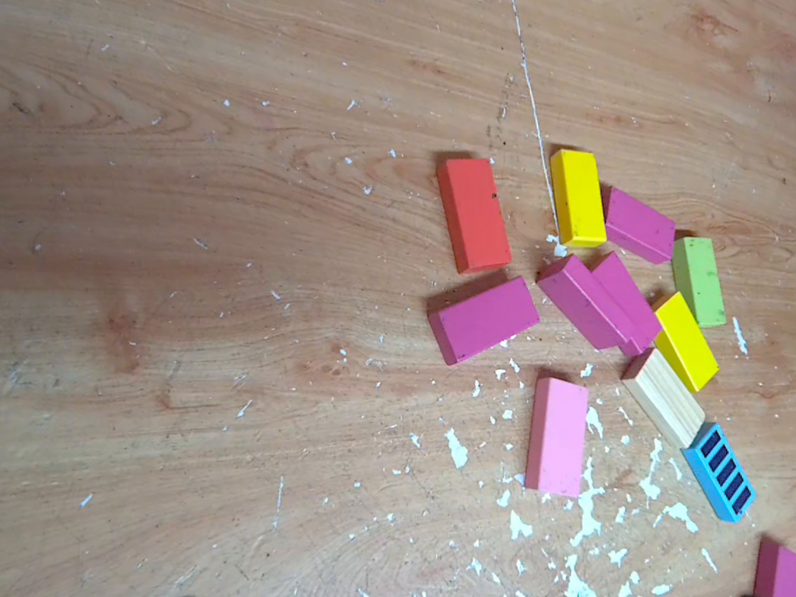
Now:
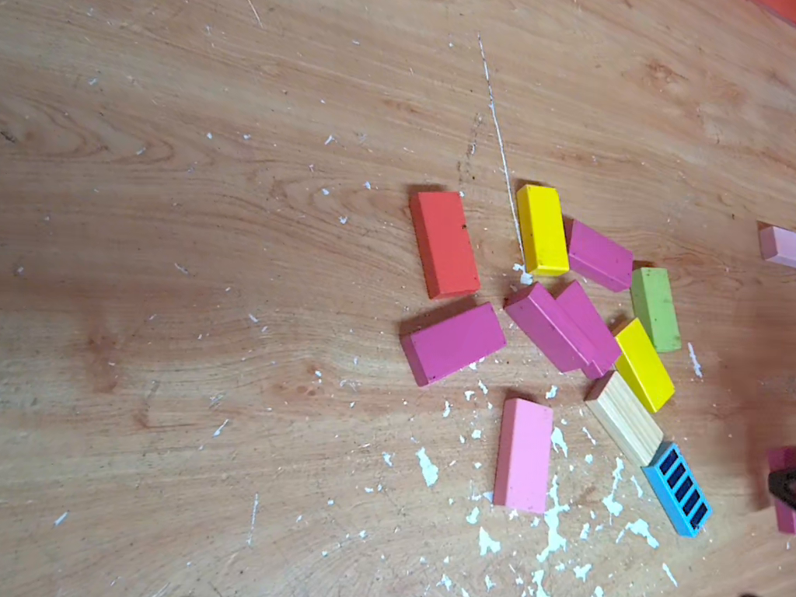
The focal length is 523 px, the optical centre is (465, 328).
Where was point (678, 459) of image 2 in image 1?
[720, 440]
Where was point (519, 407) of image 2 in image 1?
[552, 387]
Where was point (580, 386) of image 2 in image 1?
[617, 364]
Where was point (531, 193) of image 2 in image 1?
[566, 158]
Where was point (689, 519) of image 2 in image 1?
[731, 503]
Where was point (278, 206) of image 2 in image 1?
[299, 176]
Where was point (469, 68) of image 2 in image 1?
[500, 23]
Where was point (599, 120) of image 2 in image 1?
[640, 77]
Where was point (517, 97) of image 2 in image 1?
[551, 54]
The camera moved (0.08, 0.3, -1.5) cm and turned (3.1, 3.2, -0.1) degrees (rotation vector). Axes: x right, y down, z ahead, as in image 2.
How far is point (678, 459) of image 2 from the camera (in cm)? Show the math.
Match in image 1: (720, 440)
Lens distortion: small, but non-square pixels can throw off triangulation
Depth by eye ≈ 37.1 cm
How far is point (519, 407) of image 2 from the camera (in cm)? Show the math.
Match in image 1: (552, 387)
Lens distortion: small
Without the rotation = (552, 387) rotated by (-3.1, -3.2, 0.1) degrees = (523, 415)
Shift in y = 415 − 407 = 8 px, too small to triangulate
Depth by eye ≈ 31.5 cm
